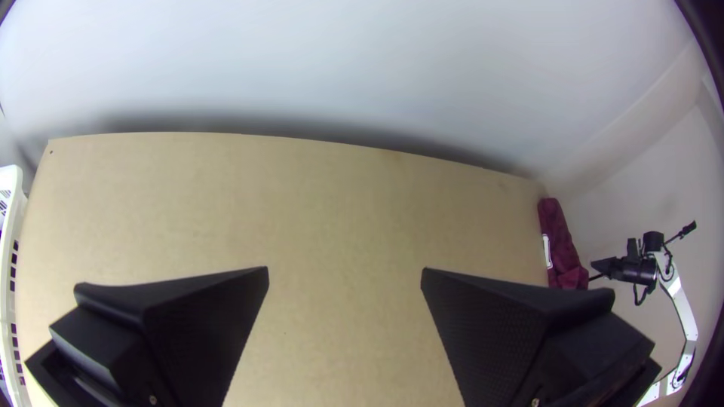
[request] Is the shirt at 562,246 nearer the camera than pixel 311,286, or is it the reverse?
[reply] Pixel 311,286 is closer.
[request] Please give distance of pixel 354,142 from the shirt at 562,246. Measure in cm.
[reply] About 61.0 centimeters apart.
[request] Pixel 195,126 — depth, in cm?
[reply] I'd say 43.7 centimeters.
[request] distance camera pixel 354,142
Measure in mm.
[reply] Depth: 574 millimeters.
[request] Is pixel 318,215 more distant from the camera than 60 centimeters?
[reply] No.
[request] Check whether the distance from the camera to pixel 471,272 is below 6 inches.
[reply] No.
